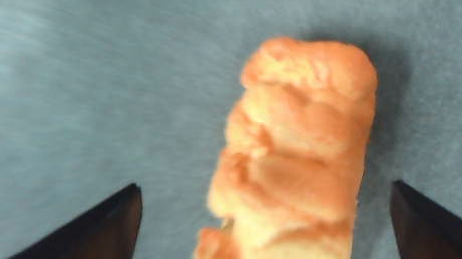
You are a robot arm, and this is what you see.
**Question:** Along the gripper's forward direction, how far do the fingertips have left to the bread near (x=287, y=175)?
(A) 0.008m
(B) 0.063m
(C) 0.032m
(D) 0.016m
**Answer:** C

